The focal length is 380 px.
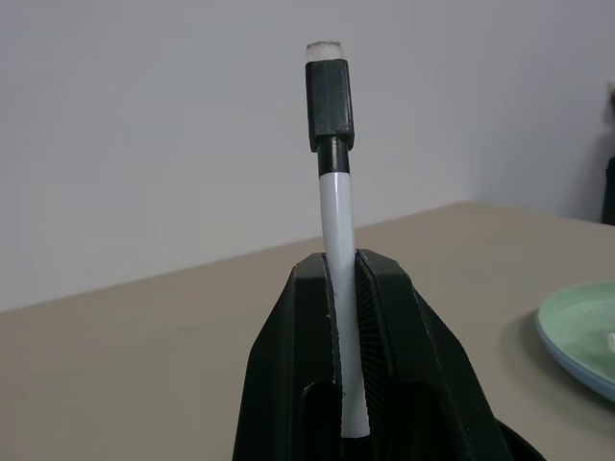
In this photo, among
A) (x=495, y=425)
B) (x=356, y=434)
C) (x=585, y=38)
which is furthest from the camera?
(x=585, y=38)

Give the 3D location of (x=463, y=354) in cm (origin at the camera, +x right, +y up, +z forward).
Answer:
(2.6, -2.0, 6.3)

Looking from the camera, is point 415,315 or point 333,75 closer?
point 415,315

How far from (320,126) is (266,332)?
5.5 centimetres

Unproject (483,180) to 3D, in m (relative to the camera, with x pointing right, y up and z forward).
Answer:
(0.374, 0.111, 0.796)

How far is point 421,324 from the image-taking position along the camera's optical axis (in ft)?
0.215

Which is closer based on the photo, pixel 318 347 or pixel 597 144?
pixel 318 347

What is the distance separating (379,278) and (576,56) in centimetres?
99.0

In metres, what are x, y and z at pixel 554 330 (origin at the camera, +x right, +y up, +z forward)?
(0.203, -0.081, 0.306)

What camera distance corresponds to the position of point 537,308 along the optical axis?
382mm

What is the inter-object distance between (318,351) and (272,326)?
0.012 metres

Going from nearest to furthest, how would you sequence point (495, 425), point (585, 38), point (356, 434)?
point (495, 425)
point (356, 434)
point (585, 38)

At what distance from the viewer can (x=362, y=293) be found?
81mm

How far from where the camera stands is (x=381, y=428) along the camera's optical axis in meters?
0.065

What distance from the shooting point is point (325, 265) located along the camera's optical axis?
8.7cm

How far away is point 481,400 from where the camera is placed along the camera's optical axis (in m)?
0.058

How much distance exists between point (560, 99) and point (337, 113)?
93.2 cm

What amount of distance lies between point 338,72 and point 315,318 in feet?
0.222

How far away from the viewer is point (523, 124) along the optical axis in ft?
2.608

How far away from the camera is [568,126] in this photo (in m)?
0.837

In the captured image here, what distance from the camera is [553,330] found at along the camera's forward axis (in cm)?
30.6
